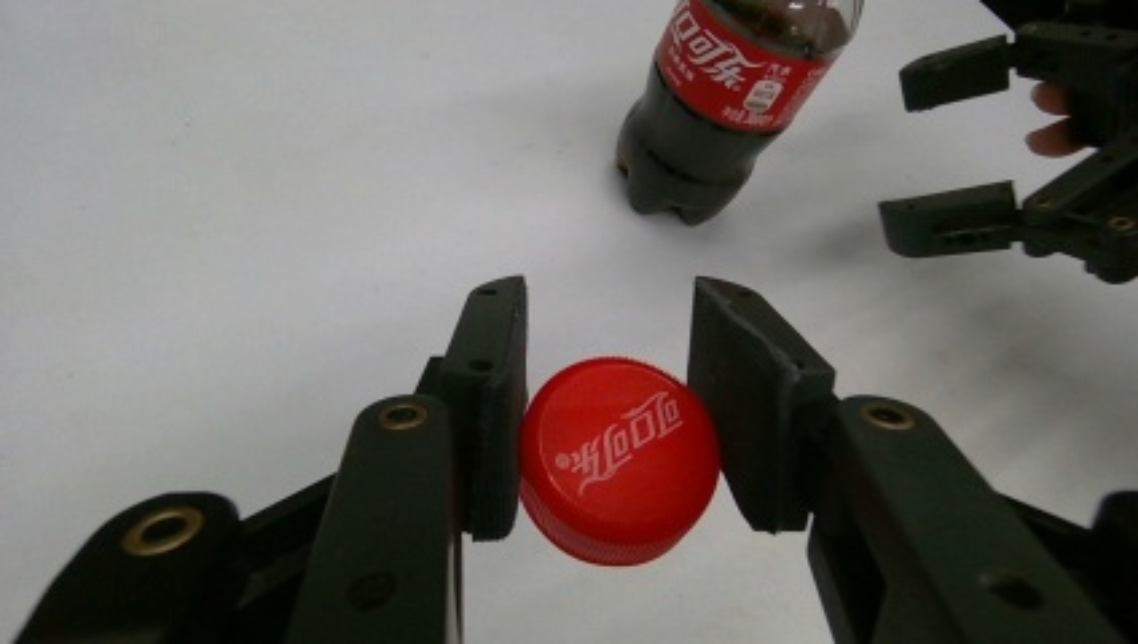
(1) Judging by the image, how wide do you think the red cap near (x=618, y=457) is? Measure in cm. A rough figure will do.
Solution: ~3 cm.
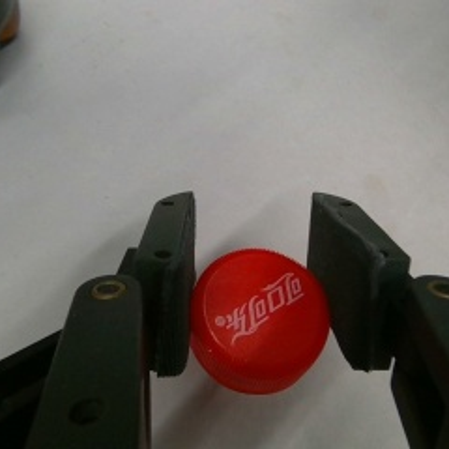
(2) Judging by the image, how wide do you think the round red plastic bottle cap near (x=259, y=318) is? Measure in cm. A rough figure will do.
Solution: ~3 cm.
